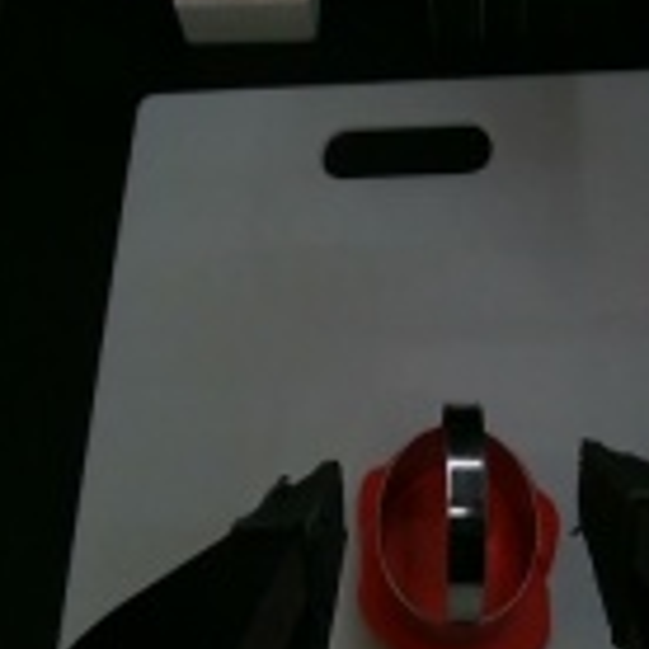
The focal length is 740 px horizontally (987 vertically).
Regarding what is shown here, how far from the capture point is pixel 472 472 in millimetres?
217

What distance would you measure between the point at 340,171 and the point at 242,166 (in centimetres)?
4.8

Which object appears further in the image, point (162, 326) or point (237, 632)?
point (162, 326)

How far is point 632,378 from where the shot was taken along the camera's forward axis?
11.63 inches

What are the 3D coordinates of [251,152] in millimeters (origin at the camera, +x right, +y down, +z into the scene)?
(-34, -62, 369)

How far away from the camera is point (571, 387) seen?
0.299 meters

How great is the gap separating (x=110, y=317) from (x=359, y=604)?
155 millimetres

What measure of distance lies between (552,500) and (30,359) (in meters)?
0.234

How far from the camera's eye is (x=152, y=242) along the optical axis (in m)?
0.360

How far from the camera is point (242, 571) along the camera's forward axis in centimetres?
10.0

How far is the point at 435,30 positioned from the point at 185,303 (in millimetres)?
160

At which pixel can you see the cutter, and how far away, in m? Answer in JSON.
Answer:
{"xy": [458, 519], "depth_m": 0.214}

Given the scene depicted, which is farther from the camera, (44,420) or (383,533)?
(44,420)

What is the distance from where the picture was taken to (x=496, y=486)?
0.915 feet

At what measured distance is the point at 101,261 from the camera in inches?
14.25

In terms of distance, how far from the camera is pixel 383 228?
13.48 inches

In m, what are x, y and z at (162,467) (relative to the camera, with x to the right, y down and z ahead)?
(-0.067, 0.046, 0.317)

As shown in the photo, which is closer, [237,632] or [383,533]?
[237,632]
